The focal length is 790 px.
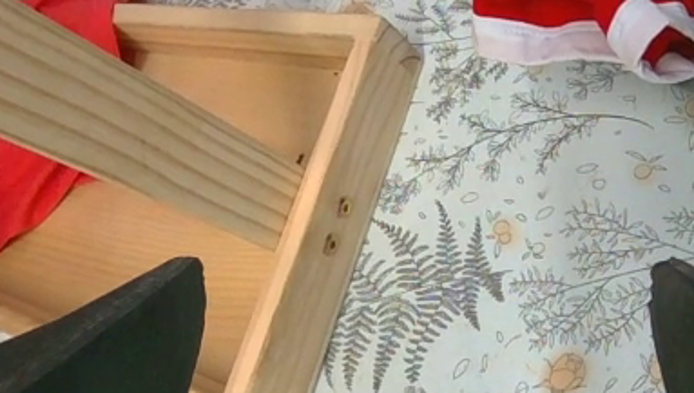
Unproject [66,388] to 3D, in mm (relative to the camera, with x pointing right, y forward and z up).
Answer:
(-33, 98, -23)

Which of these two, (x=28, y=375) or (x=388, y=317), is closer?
(x=28, y=375)

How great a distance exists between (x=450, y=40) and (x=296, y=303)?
0.181m

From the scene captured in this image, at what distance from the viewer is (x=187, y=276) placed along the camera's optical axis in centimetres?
14.4

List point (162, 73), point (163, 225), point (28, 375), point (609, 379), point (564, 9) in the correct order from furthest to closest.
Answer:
point (162, 73), point (163, 225), point (609, 379), point (564, 9), point (28, 375)

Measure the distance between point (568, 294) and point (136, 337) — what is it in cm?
29.7

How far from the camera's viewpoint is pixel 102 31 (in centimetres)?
57.2

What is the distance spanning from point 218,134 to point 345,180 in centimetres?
8.5

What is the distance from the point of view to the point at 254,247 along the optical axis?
19.42 inches

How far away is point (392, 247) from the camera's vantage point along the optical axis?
1.464 feet

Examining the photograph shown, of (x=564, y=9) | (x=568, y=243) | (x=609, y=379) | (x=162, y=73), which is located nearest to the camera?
(x=564, y=9)

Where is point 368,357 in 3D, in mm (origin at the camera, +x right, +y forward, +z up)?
(13, 431, -88)

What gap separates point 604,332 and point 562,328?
0.82 inches

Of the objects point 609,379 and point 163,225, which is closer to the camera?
point 609,379

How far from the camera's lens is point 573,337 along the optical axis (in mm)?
372

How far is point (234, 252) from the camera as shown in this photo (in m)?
0.502

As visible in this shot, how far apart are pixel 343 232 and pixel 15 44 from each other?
7.95 inches

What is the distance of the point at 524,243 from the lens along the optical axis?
401 mm

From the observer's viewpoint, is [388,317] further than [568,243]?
Yes

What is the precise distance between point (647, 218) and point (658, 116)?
5.4 cm

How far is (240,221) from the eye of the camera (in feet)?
1.309

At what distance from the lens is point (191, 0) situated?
0.619m

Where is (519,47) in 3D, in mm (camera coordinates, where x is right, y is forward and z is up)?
(76, 338, 65)
